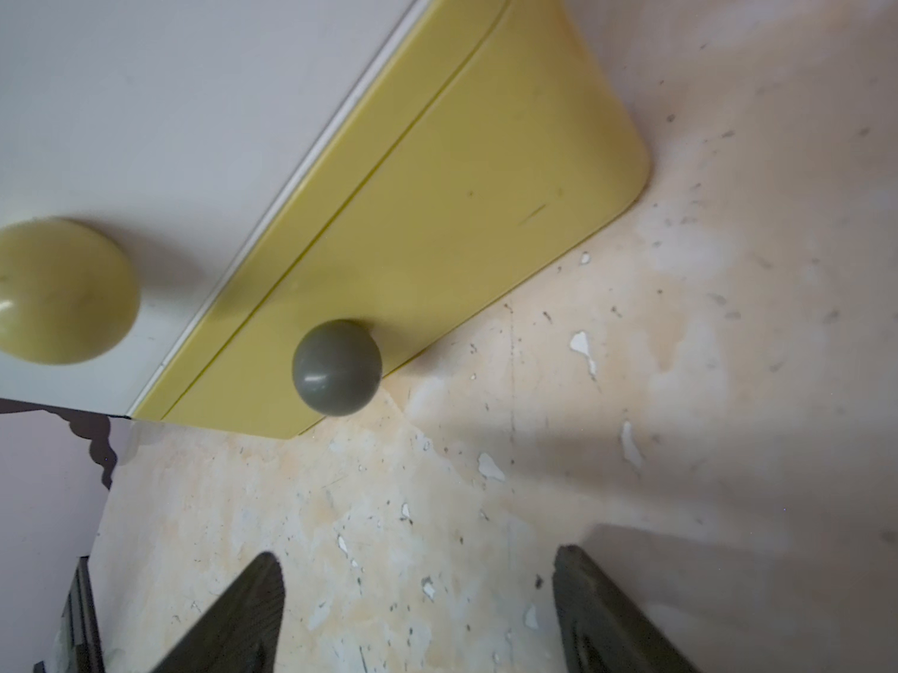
Q1. Straight-line distance, gripper fingertips to the yellow knob at (49, 286)? (Unit: cm) A rough figure will do. Return JSON.
A1. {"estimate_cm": 10}

